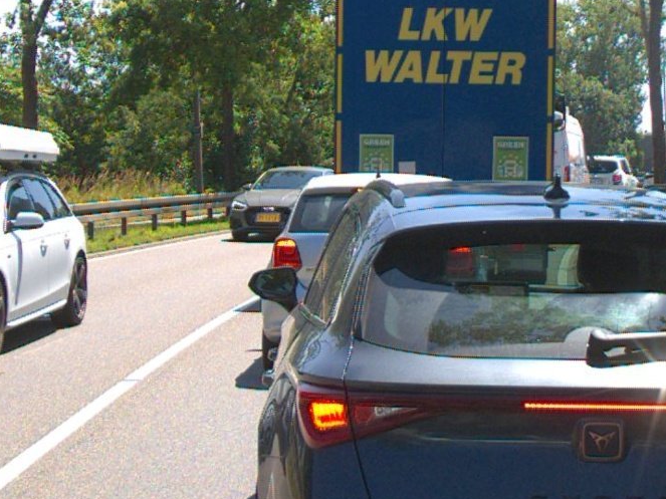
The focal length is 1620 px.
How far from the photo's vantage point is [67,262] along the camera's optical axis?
583 inches

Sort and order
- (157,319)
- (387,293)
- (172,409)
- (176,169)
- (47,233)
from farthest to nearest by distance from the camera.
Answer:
(176,169) > (157,319) > (47,233) > (172,409) > (387,293)

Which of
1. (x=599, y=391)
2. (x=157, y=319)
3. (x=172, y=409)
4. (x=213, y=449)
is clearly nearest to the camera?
(x=599, y=391)

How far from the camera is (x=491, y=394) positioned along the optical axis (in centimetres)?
393

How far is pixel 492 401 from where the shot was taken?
3958 mm

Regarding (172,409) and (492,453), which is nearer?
(492,453)

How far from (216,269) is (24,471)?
14.8m

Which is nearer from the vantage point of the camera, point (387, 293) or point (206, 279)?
point (387, 293)

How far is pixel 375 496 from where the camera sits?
3.83 metres

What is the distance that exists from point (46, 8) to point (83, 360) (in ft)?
54.0

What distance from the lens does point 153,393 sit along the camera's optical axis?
10.9 m

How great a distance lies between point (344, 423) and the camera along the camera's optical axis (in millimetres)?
4106

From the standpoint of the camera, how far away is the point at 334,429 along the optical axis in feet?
13.4

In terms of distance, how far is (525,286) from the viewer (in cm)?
422

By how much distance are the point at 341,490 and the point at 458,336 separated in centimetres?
47

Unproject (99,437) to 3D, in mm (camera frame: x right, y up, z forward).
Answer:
(-1308, -1006, 9182)

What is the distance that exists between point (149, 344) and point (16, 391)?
2898 mm

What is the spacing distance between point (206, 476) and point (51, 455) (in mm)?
1153

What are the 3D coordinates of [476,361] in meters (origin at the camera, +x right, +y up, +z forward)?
(0.35, -0.26, 4.00)

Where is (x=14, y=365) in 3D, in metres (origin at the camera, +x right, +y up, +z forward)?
(-2.39, -0.83, 12.20)

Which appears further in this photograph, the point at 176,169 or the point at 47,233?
the point at 176,169

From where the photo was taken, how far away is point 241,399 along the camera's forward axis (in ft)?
35.6

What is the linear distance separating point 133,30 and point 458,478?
3601cm
